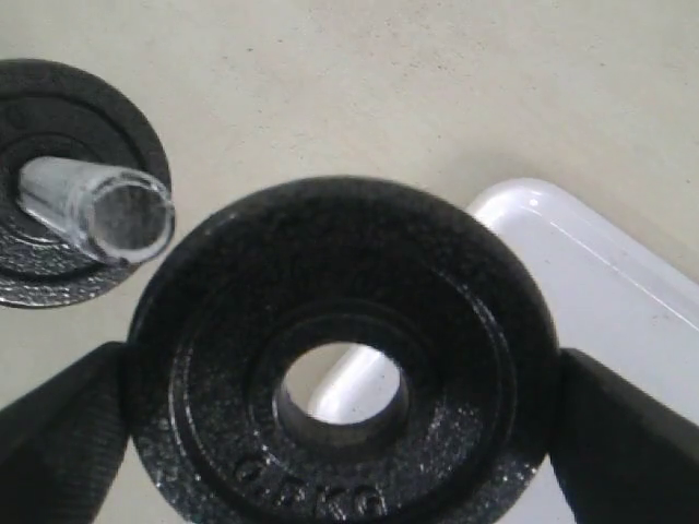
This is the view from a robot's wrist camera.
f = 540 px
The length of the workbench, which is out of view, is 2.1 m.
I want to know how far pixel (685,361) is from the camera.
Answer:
259 mm
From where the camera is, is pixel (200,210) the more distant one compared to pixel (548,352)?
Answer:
Yes
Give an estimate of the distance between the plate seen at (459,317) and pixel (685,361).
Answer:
224 mm
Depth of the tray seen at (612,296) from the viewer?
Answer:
273 mm
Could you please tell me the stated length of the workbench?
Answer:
2.1 m
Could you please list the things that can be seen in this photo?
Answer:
There are two round black weight plates, a clear glass or plastic cylinder, and a white tray, with dark gripper fingers at the edges.
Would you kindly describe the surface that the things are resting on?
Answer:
They are on a plain, light beige surface.
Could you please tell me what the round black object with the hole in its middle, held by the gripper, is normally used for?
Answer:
It is a weight plate, normally loaded onto a bar or dumbbell for strength training.
